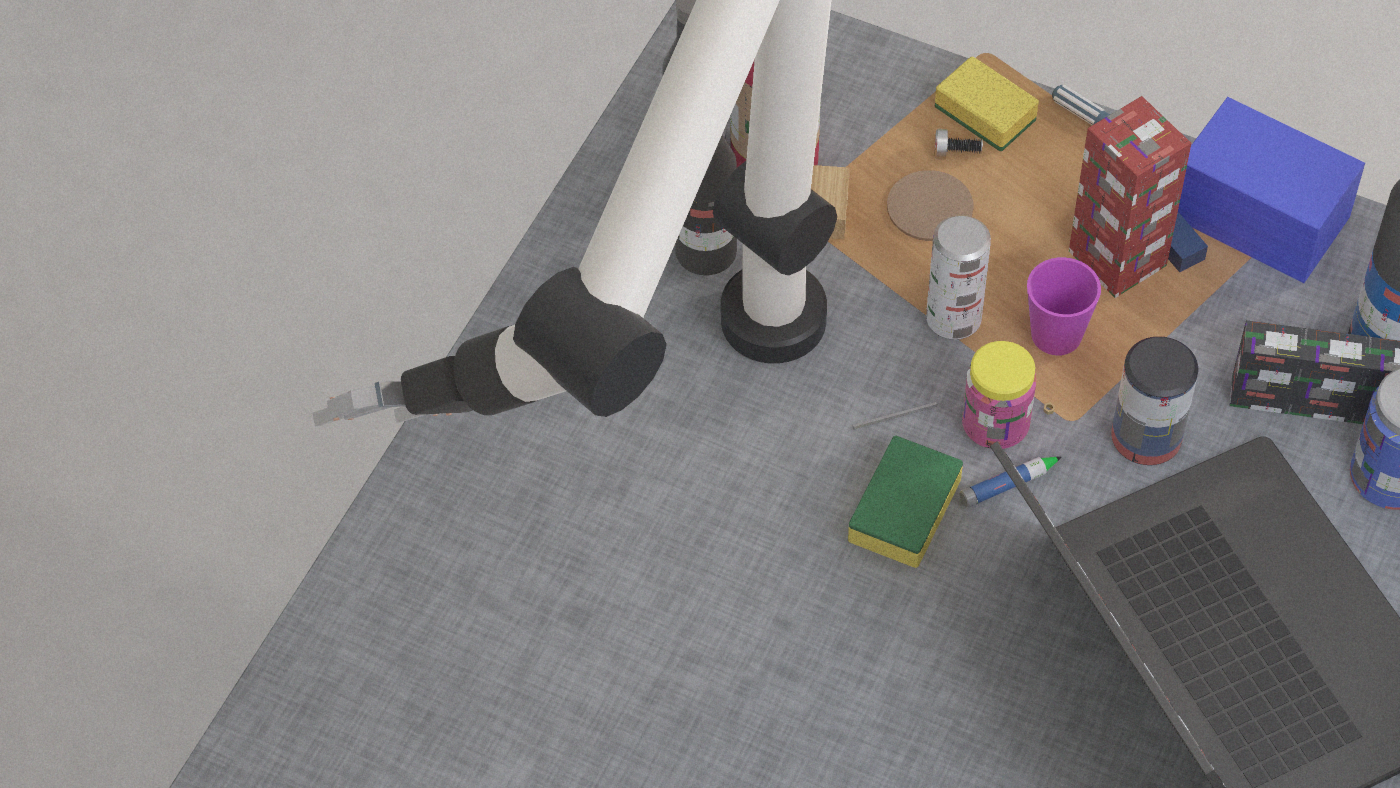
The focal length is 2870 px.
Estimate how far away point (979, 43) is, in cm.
375.5
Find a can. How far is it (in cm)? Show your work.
Location: (1154, 400)
Opposite edges: (1118, 393), (1189, 408)
Span in pixels = sqrt((1189 - 1118)**2 + (408 - 393)**2) = 73 px
True span ~ 6.5 cm
Distance = focal length * true span / span in pixels = 2870 * 6.5 / 73 = 255.5 cm
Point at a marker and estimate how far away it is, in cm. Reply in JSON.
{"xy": [1004, 482], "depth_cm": 263.7}
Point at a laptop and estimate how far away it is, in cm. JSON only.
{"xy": [1245, 621], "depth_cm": 255.6}
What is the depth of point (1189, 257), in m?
2.77
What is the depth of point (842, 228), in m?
2.80
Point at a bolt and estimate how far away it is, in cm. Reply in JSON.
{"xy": [953, 144], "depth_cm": 285.1}
